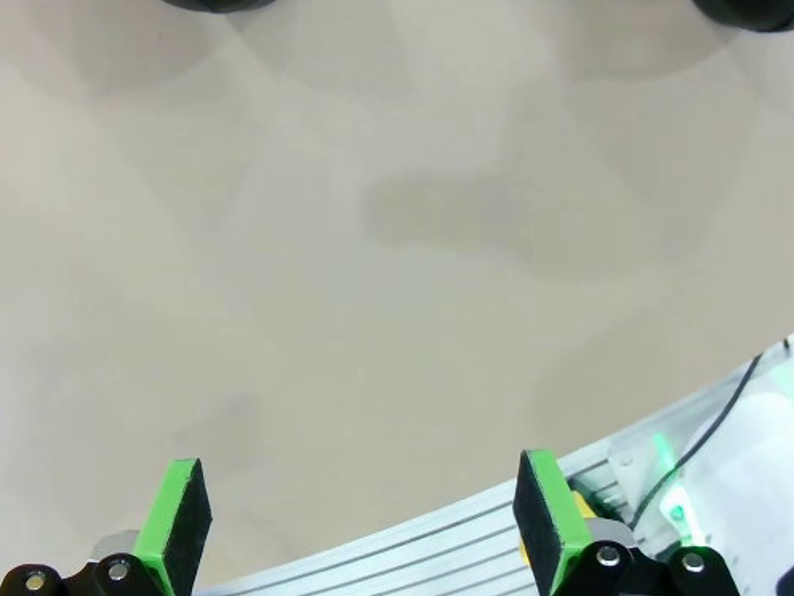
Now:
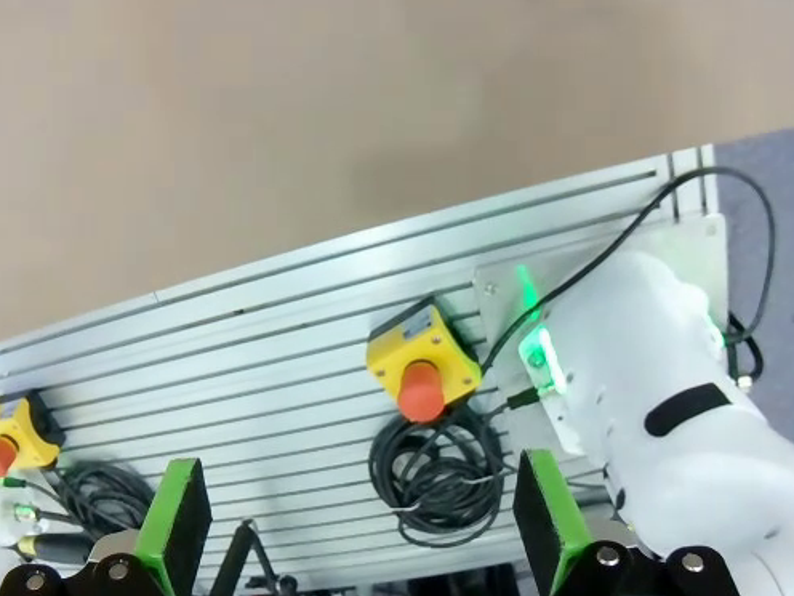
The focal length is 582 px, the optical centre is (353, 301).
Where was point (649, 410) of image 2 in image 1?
[779, 577]
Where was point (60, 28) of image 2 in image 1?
[172, 350]
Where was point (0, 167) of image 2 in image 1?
[148, 466]
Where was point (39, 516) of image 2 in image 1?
out of view
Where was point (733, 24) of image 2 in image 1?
out of view
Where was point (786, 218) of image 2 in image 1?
out of view
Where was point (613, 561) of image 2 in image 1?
on the gripper
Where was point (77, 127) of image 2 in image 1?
[215, 433]
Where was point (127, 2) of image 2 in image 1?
[231, 324]
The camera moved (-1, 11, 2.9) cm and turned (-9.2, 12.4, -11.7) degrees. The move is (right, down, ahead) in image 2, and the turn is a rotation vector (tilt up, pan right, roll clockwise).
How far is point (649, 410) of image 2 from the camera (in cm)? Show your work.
Same point in image 1: (779, 577)
Lens distortion: too large to triangulate
Estimated depth ~ 33.1 cm
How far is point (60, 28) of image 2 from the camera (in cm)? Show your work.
Same point in image 1: (172, 350)
Lens distortion: too large to triangulate
Estimated depth ~ 29.3 cm
